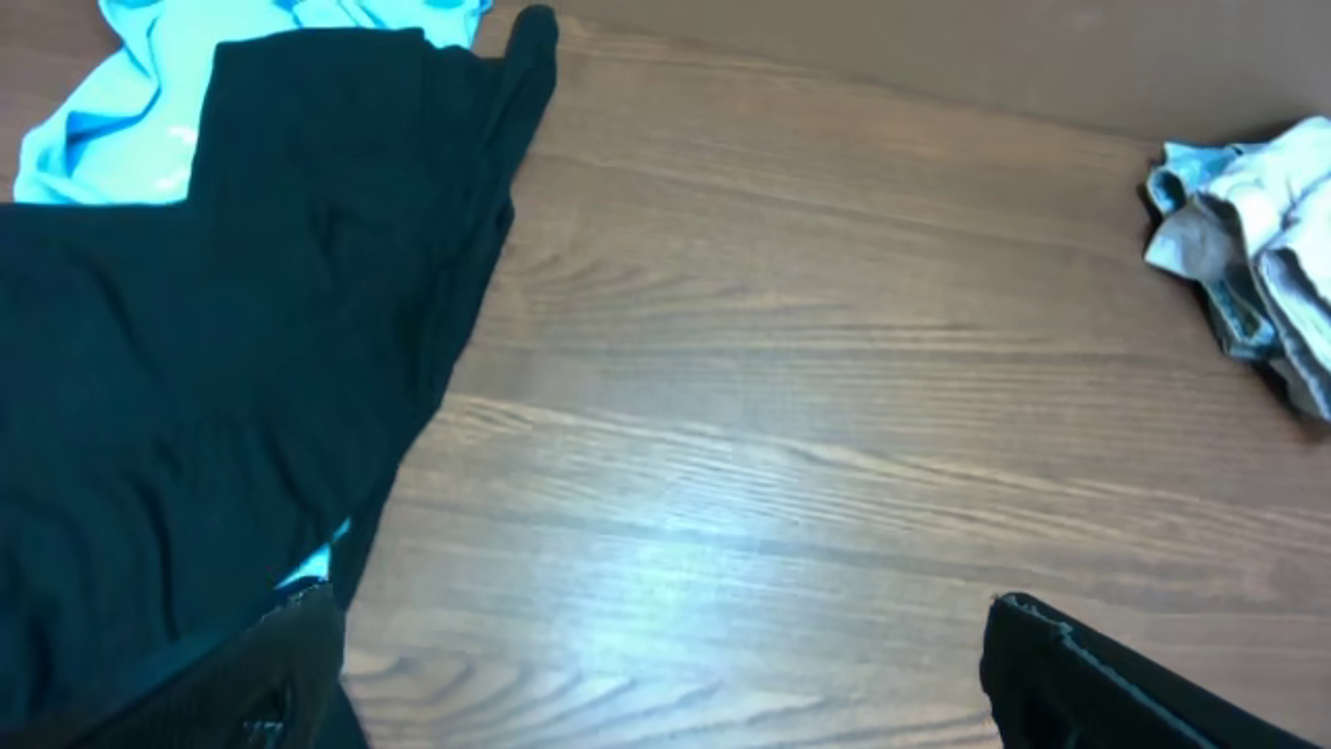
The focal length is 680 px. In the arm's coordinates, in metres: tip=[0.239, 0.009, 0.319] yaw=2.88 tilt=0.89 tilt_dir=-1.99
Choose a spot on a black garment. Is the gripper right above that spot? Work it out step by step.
Black garment: at (229, 313)
Where the gripper would land: (554, 662)
Error right in the image ≈ -0.209 m
Error up in the image ≈ 0.188 m
Image right, in the arm's axes = (cos(yaw), sin(yaw)) = (cos(2.88), sin(2.88)) = (-0.966, 0.259)
Image up, in the arm's axes = (-sin(yaw), cos(yaw)) = (-0.259, -0.966)
Move = error right × image right + error up × image up = -0.209 × (-0.966, 0.259) + 0.188 × (-0.259, -0.966) = (0.153, -0.236) m
Target = tip + move = (0.239, 0.009) + (0.153, -0.236) = (0.392, -0.227) m
Distance to move = √(0.153² + (-0.236)²) = 0.281 m
Lined up (within 0.02 m)? 0.281 ≥ 0.02, so no
